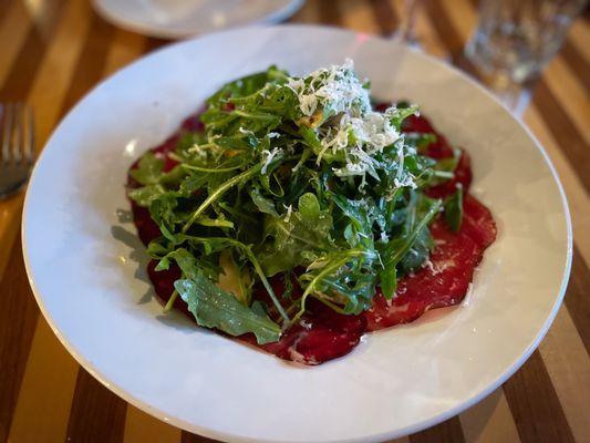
**Question:** How about the green leafy greens, does it exceed 0.33 m across?
**Answer:** nope

**Question:** How far into the scene is the green leafy greens, counting from the camera in meters? Just the number.
**Answer:** 0.355

